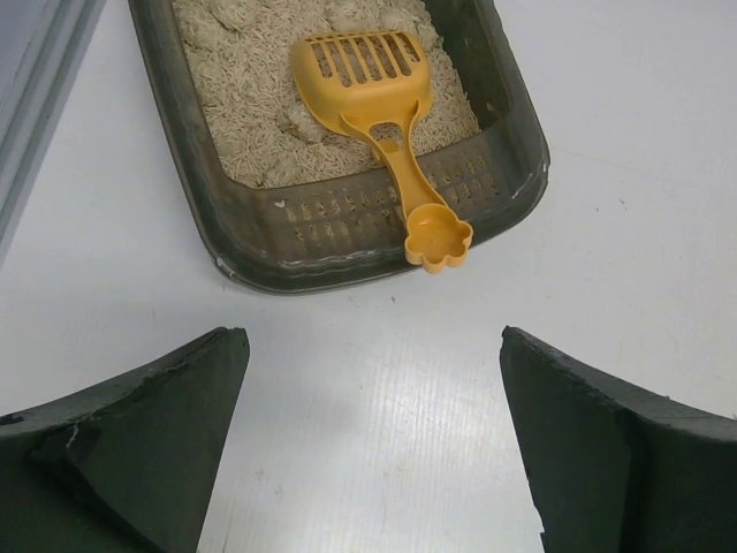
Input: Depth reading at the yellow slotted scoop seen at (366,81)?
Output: 320 millimeters
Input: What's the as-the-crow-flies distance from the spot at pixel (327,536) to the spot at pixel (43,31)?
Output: 465 millimeters
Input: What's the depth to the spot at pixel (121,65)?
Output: 371 millimeters
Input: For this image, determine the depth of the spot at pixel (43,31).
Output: 374 millimeters
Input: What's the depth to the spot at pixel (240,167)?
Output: 343 millimeters
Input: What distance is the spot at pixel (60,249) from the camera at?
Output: 337 millimeters
